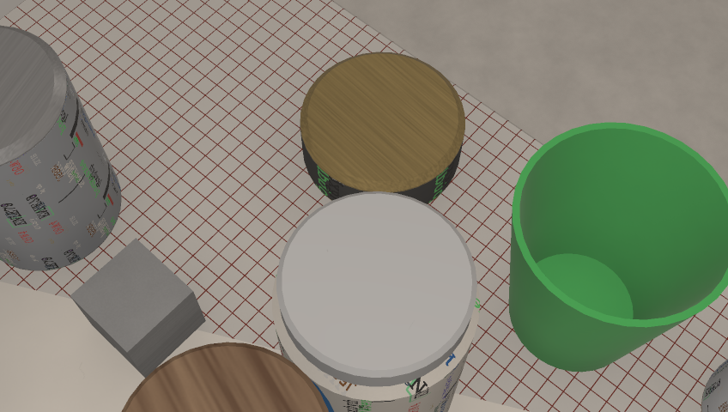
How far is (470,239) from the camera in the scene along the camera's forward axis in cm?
47.5

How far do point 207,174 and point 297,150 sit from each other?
0.050 metres

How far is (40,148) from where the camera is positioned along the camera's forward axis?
38.1 cm

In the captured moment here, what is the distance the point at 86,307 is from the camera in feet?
1.360

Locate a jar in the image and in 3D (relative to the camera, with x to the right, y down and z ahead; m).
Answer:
[378, 303], at (0.005, 0.034, 0.321)

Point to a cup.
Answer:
[613, 243]

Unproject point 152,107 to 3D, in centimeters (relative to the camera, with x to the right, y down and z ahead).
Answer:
(-11.8, -5.5, 51.1)

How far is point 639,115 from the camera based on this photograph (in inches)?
53.79

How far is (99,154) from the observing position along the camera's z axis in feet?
1.437

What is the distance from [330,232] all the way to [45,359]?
0.627 ft

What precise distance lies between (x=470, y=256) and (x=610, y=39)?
118.5cm

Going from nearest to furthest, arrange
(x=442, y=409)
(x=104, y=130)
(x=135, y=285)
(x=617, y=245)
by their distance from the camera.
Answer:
(x=442, y=409) < (x=135, y=285) < (x=617, y=245) < (x=104, y=130)

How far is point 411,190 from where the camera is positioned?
456mm

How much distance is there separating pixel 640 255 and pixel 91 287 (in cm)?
25.8

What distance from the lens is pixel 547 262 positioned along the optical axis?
46.5 centimetres

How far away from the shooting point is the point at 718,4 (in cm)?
146.2

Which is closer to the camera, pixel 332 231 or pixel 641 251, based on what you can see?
pixel 332 231

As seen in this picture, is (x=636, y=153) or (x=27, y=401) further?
(x=27, y=401)

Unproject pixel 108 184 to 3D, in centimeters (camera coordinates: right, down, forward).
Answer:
(-12.6, -1.0, 45.4)
